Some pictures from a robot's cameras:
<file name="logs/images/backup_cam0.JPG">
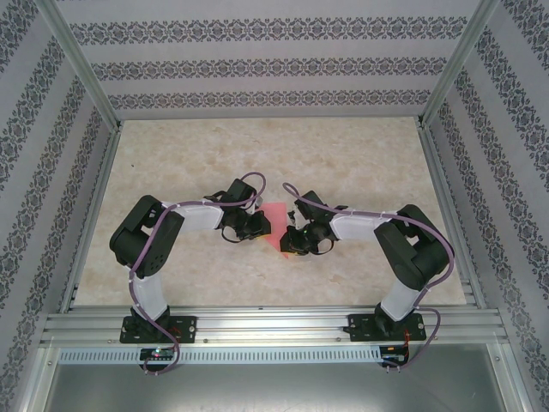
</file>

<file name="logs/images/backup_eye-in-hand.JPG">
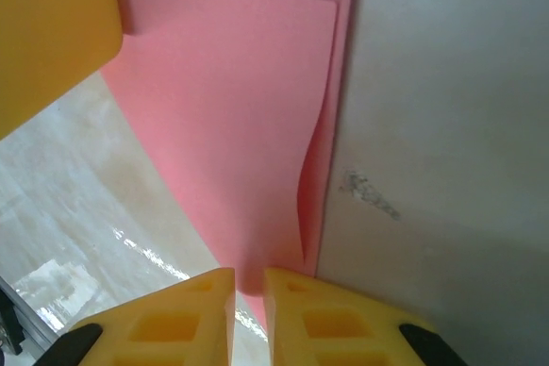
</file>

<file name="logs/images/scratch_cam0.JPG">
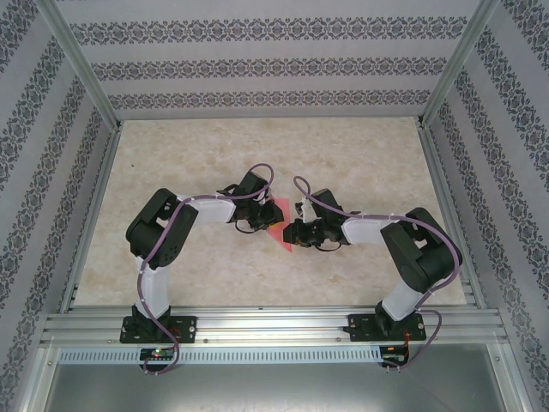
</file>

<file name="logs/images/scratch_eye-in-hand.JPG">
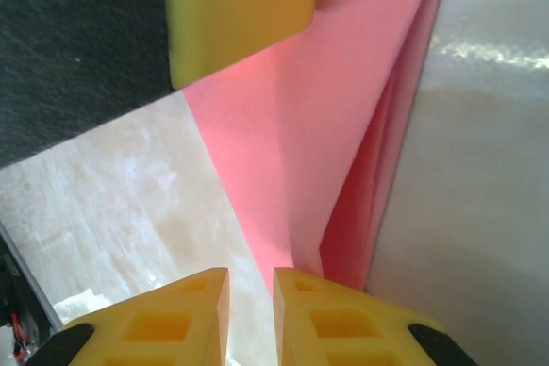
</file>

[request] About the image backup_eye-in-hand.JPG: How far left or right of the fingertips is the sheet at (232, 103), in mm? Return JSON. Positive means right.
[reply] {"right_mm": -4}
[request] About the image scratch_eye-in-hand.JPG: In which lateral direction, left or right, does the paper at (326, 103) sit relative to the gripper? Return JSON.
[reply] {"estimate": "right"}
